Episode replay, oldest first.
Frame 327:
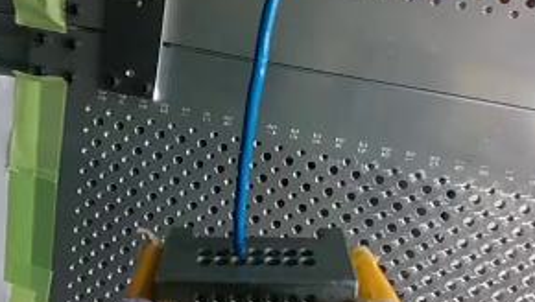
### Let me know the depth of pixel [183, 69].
49.1 cm

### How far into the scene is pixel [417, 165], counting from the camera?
47.5 cm

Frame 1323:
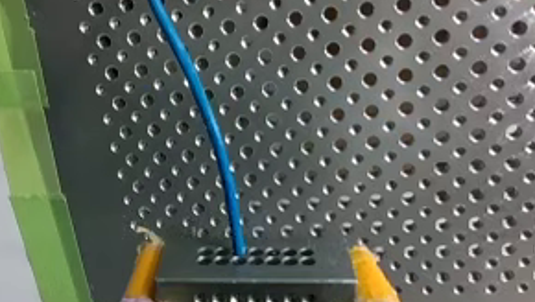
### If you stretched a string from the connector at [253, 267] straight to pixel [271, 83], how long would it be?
24.0 cm

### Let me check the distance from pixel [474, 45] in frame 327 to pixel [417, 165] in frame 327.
10.5 cm

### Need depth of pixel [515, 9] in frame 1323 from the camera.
31.0 cm

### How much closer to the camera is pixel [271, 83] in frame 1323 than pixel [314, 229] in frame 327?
15.3 cm

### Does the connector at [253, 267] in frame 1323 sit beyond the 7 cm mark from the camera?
yes

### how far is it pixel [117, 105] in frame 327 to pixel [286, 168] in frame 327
16.5 cm

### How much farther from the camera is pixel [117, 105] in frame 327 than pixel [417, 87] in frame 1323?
17.5 cm

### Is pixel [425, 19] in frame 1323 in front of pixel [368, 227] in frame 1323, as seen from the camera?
yes

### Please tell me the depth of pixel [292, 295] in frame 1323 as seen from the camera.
11.4 cm

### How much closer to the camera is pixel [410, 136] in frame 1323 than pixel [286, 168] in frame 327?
14.5 cm

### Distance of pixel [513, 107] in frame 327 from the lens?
45.7 cm

